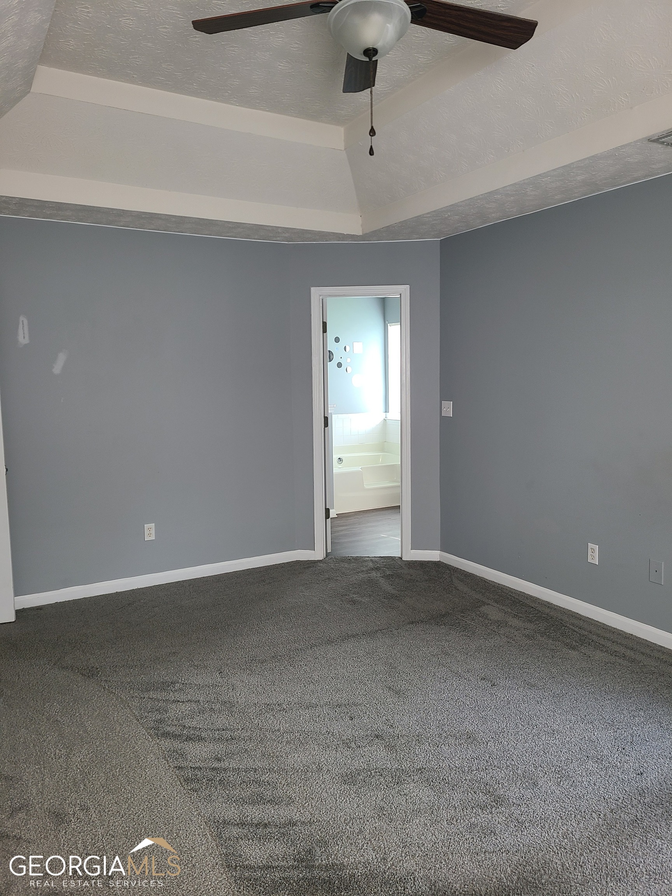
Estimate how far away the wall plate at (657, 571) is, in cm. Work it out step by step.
Edge pixels: (656, 560), (656, 583)
Physical size ≈ 11.9 cm
Size in pixels = 583 − 560 = 23 px
Focal length ≈ 670 px
Depth = focal length × physical size ÷ size in pixels = 670 × 11.9 ÷ 23 = 346.7 cm
